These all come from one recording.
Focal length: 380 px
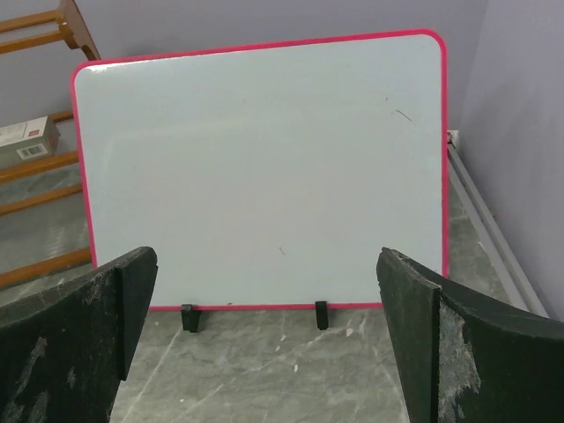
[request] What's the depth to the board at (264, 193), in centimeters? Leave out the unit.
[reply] 43.2
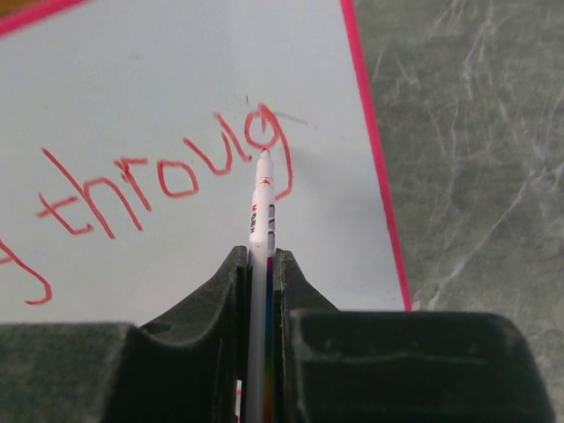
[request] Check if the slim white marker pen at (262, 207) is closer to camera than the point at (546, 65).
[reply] yes
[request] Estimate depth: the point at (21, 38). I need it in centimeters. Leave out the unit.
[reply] 15.5
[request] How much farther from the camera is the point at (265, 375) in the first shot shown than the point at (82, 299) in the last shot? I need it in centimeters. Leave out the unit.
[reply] 19.1
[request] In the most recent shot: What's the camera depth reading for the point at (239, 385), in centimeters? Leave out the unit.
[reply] 10.6
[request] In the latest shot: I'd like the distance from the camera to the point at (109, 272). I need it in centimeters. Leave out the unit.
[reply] 22.7
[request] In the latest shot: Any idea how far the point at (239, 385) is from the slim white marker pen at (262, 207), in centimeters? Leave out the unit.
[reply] 7.0
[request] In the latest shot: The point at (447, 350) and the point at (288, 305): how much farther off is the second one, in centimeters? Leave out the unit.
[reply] 5.6
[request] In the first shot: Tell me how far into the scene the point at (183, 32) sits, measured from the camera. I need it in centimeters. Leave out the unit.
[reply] 57.9
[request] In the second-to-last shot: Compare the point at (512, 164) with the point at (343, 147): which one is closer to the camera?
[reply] point at (343, 147)
